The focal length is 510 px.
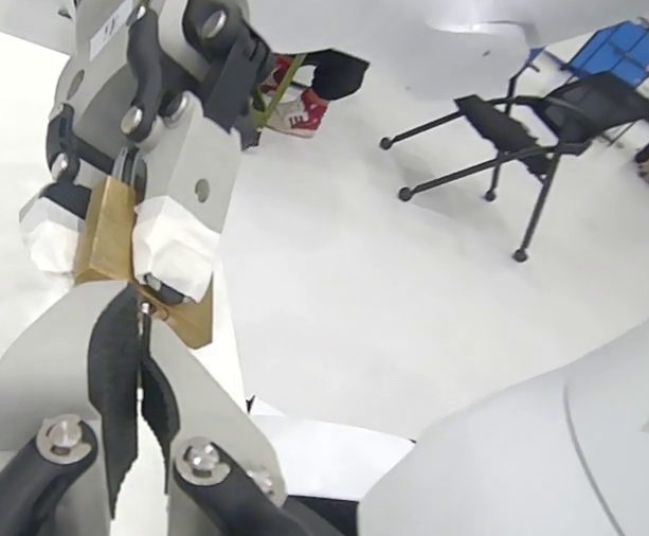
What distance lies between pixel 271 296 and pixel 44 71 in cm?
109.1

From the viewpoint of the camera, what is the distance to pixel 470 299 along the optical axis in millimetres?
2299

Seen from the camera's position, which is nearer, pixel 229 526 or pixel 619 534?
pixel 229 526

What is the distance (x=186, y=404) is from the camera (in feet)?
0.317

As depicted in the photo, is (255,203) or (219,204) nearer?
(219,204)

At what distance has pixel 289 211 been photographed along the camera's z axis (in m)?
1.964

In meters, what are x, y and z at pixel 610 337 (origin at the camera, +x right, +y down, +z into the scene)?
(1.320, 0.341, 2.862)

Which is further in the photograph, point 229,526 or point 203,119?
point 203,119

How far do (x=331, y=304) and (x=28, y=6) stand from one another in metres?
1.761

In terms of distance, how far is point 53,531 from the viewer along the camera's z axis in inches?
2.65

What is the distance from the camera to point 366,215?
2.284 metres

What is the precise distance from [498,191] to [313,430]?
281.3cm

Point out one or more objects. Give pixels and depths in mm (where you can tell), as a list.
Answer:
- thin metal key [146, 310]
- black folding chair [551, 123]: 2666 mm
- padlock [106, 229]: 120 mm

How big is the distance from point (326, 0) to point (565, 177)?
4343mm

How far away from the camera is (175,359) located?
109mm

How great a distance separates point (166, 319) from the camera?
0.127m

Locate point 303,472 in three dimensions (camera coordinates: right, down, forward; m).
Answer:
(-0.022, 0.273, 0.681)

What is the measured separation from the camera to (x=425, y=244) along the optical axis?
7.894ft
